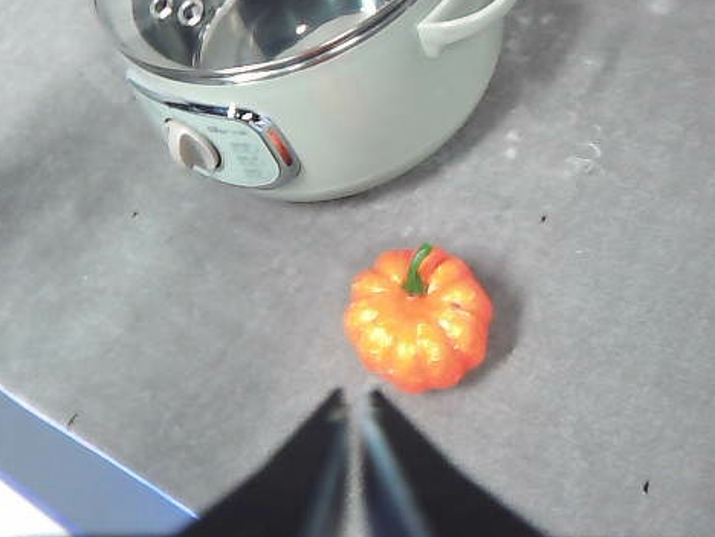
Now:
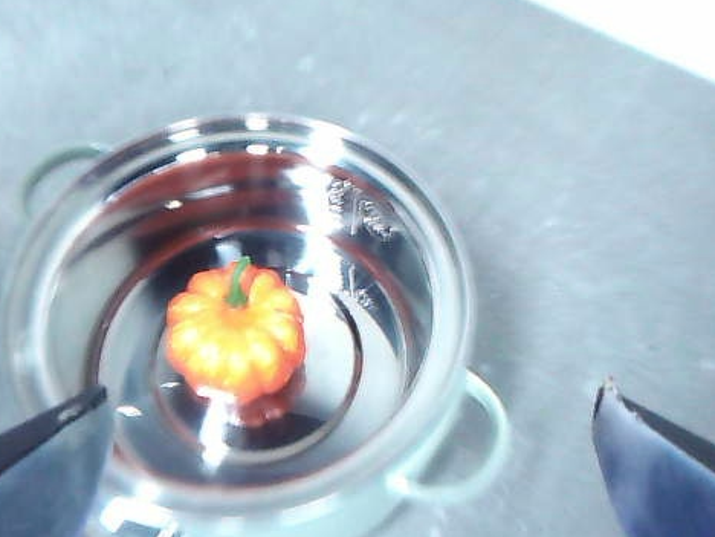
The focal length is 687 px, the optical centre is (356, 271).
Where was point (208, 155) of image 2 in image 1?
out of view
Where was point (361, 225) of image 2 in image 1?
out of view
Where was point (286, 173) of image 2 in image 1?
out of view
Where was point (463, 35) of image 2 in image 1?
out of view
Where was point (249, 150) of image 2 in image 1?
out of view
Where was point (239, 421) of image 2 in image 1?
hidden
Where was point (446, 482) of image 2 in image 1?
[516, 112]
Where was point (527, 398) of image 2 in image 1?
[590, 31]
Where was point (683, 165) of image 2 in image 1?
out of view
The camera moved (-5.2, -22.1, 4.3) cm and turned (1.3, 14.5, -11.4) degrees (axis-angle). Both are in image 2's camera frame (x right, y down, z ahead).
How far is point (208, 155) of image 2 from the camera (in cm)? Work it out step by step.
Match in image 1: out of view, so can't triangulate
Depth ≈ 40.8 cm
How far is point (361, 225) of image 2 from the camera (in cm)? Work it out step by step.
Match in image 1: out of view, so can't triangulate
Depth ≈ 43.3 cm
